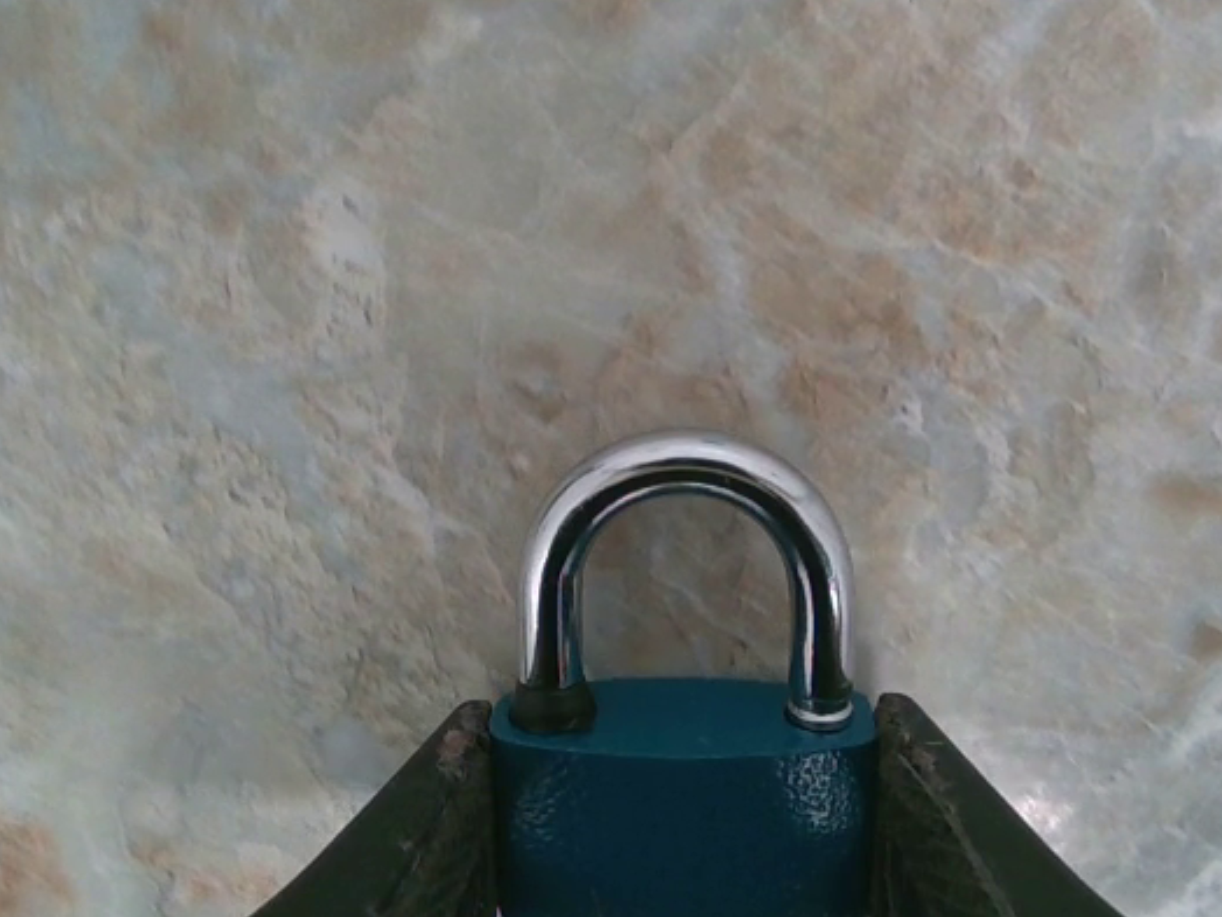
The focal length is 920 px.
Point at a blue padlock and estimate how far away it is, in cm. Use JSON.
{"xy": [686, 817], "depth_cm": 8.0}
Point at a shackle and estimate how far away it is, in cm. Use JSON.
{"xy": [656, 465], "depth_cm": 8.4}
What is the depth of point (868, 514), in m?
0.09
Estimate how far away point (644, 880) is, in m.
0.08
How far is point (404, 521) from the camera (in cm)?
9.2
